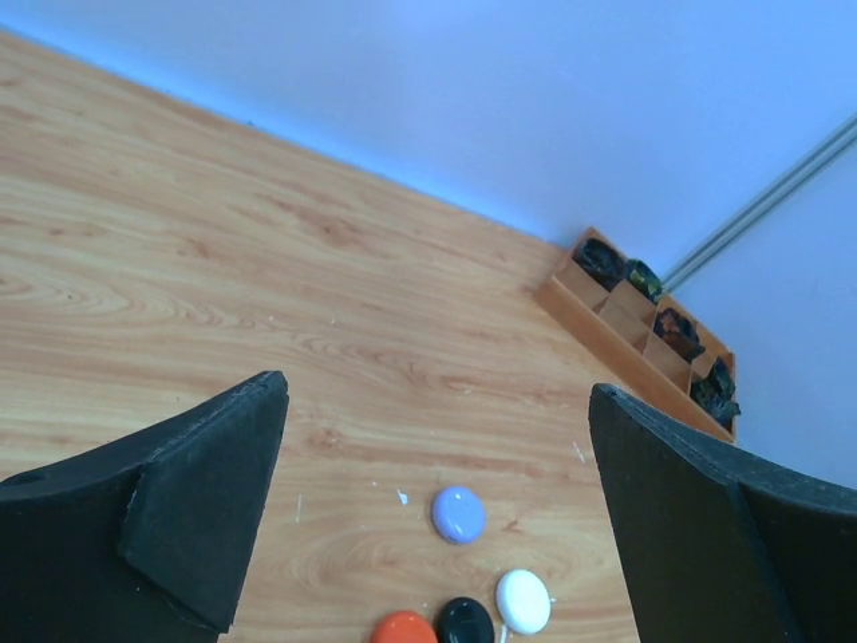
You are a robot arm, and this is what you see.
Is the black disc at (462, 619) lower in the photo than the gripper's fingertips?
Yes.
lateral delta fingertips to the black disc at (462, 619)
It's 0.020 meters right.
